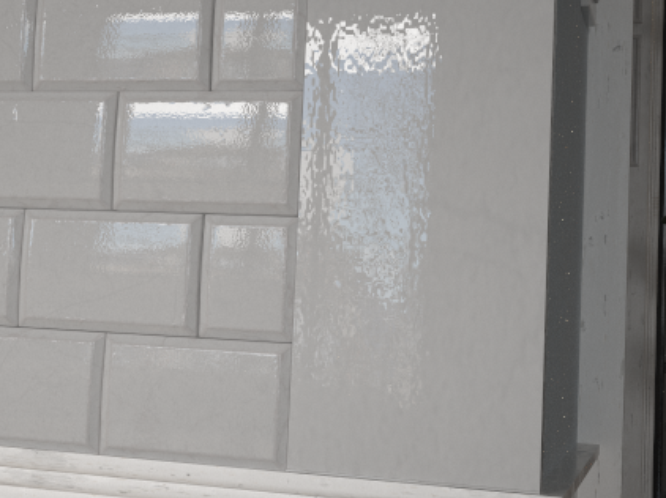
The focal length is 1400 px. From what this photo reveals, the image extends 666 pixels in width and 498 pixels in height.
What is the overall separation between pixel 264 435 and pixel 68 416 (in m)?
0.20

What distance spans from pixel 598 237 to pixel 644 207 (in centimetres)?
209

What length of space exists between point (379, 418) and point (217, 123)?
32cm

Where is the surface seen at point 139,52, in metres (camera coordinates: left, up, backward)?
(0.19, 0.19, -1.37)

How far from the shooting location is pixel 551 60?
4.18ft

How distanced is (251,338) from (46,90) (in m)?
0.33

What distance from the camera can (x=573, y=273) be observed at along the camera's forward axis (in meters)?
1.70

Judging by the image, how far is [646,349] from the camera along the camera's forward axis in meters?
3.88

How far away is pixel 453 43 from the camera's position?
4.25 feet

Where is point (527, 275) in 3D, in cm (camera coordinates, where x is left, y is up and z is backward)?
(-17, -2, -127)

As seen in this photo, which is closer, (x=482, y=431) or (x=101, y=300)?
(x=482, y=431)

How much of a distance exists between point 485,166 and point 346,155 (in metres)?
0.13

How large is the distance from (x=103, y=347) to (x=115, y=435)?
0.28ft

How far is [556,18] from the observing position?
130 centimetres

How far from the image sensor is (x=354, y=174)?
1.31m

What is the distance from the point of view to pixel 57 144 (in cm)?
138

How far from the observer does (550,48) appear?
4.18ft

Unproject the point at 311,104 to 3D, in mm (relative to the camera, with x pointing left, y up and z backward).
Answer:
(20, 137, -1324)

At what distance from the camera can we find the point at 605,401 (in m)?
1.82

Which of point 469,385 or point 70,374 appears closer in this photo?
point 469,385

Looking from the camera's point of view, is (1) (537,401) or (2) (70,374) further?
(2) (70,374)
